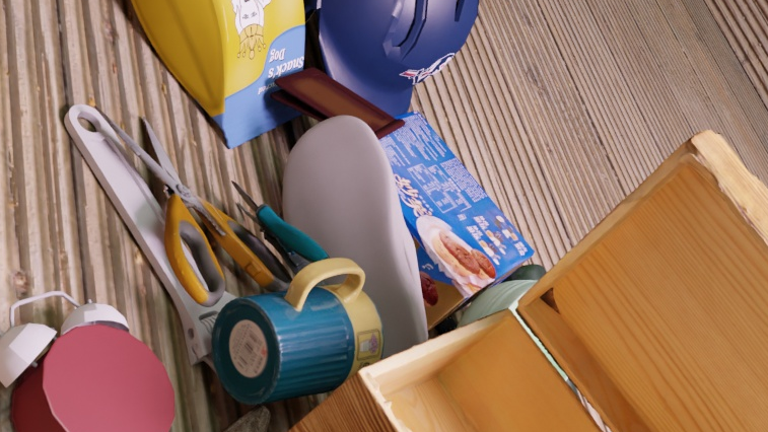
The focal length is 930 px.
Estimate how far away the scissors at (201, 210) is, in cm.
76.1
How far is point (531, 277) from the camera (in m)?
1.007
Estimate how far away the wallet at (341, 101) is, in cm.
92.1
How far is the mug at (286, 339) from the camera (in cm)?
69.3
